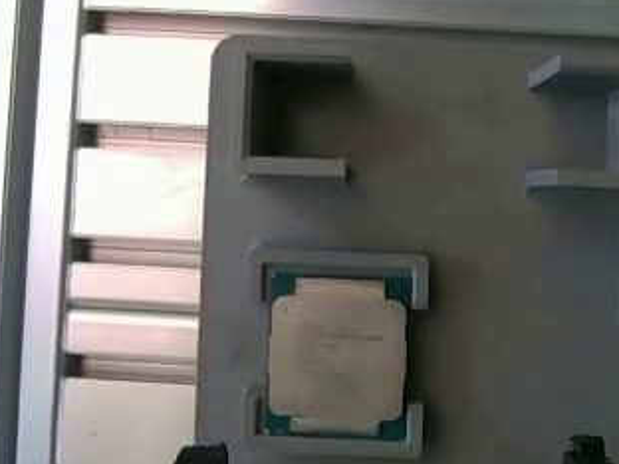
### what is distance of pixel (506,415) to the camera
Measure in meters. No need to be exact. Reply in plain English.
Measured from the camera, pixel (506,415) is 0.27 m away.

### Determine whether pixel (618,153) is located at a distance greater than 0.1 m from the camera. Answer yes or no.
yes

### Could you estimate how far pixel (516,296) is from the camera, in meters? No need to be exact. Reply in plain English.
From where the picture was taken, pixel (516,296) is about 0.26 m away.

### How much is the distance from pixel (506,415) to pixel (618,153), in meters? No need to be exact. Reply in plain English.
distance from pixel (506,415) to pixel (618,153) is roughly 0.09 m

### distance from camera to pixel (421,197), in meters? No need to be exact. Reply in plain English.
Pixel (421,197) is at a depth of 0.26 m.

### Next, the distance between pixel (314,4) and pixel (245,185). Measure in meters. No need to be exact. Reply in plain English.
Measured point to point, pixel (314,4) and pixel (245,185) are 0.07 m apart.

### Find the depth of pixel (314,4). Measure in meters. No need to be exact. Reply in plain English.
The estimated depth of pixel (314,4) from the camera is 0.27 m.

